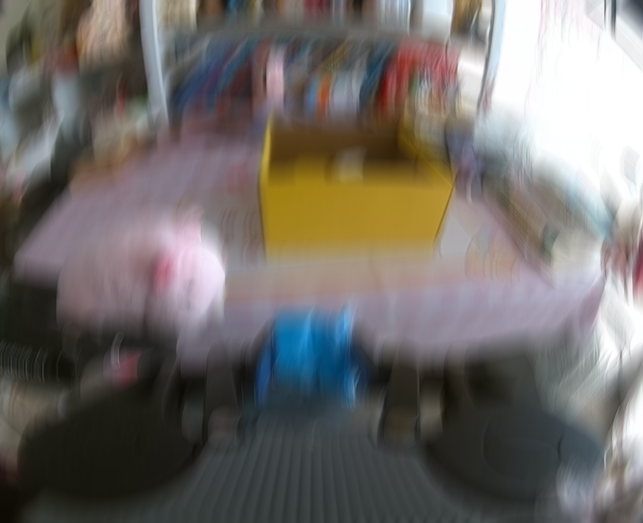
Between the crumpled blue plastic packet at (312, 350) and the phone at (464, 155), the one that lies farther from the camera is the phone.
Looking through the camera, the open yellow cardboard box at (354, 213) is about 35.6 cm away.
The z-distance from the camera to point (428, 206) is 35.6 cm.
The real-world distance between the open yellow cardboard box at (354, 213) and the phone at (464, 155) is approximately 39.5 cm.
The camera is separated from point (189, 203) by 48.4 cm.
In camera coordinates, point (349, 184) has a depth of 32.5 cm.
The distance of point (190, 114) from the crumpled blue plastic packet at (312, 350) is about 74.3 cm.
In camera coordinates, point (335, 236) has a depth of 38.0 cm.
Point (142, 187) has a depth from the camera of 53.0 cm.
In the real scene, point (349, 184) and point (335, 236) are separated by 7.7 cm, point to point.
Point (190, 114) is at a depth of 65.3 cm.
